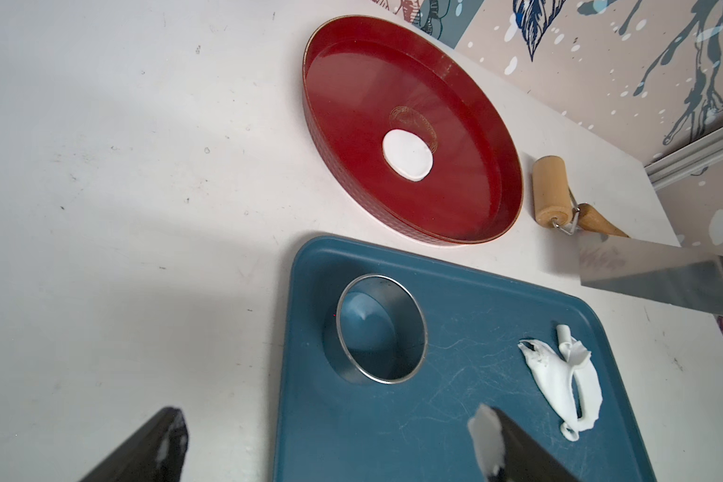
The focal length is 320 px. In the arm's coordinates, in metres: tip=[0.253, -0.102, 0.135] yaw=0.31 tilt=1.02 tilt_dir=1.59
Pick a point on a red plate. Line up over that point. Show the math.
Red plate: pixel (381, 81)
Where the gripper would land: (248, 418)
Offset right in the picture ≈ 0.123 m
Offset up in the picture ≈ 0.353 m
Picture right, in the arm's axes = (cos(yaw), sin(yaw)) = (cos(0.31), sin(0.31)) = (0.952, 0.305)
Picture up, in the arm's axes = (-sin(yaw), cos(yaw)) = (-0.305, 0.952)
Move = offset right × picture right + offset up × picture up = 0.123 × (0.952, 0.305) + 0.353 × (-0.305, 0.952) = (0.009, 0.374) m
Target = tip + move = (0.253, -0.102) + (0.009, 0.374) = (0.262, 0.272) m
Distance to move = √(0.009² + 0.374²) = 0.374 m
Lined up before the move (within 0.02 m)? 0.374 ≥ 0.02, so no
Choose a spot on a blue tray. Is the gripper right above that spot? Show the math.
Blue tray: pixel (375, 463)
Where the gripper would land: (248, 418)
Offset right in the picture ≈ 0.086 m
Offset up in the picture ≈ -0.026 m
Picture right, in the arm's axes = (cos(yaw), sin(yaw)) = (cos(0.31), sin(0.31)) = (0.952, 0.305)
Picture up, in the arm's axes = (-sin(yaw), cos(yaw)) = (-0.305, 0.952)
Move = offset right × picture right + offset up × picture up = 0.086 × (0.952, 0.305) + (-0.026) × (-0.305, 0.952) = (0.090, 0.001) m
Target = tip + move = (0.253, -0.102) + (0.090, 0.001) = (0.343, -0.101) m
Distance to move = √(0.090² + 0.001²) = 0.090 m
Lined up (within 0.02 m)? 0.090 ≥ 0.02, so no
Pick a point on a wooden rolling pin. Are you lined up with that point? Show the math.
Wooden rolling pin: pixel (553, 209)
Where the gripper would land: (248, 418)
Offset right in the picture ≈ 0.349 m
Offset up in the picture ≈ 0.218 m
Picture right, in the arm's axes = (cos(yaw), sin(yaw)) = (cos(0.31), sin(0.31)) = (0.952, 0.305)
Picture up, in the arm's axes = (-sin(yaw), cos(yaw)) = (-0.305, 0.952)
Move = offset right × picture right + offset up × picture up = 0.349 × (0.952, 0.305) + 0.218 × (-0.305, 0.952) = (0.266, 0.314) m
Target = tip + move = (0.253, -0.102) + (0.266, 0.314) = (0.519, 0.212) m
Distance to move = √(0.266² + 0.314²) = 0.412 m
Lined up (within 0.02 m)? 0.412 ≥ 0.02, so no
